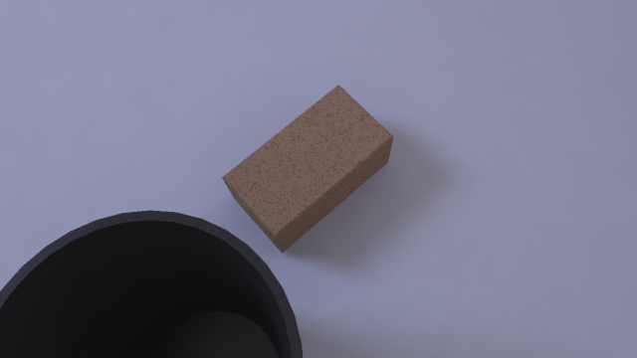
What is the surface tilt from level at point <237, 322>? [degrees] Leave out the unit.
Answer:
0
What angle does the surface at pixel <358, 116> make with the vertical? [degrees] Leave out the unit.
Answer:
90
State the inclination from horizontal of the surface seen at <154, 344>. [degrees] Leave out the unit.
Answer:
81
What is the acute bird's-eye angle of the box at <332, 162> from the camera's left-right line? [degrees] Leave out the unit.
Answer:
41
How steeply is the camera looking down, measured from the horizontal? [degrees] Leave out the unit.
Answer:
69
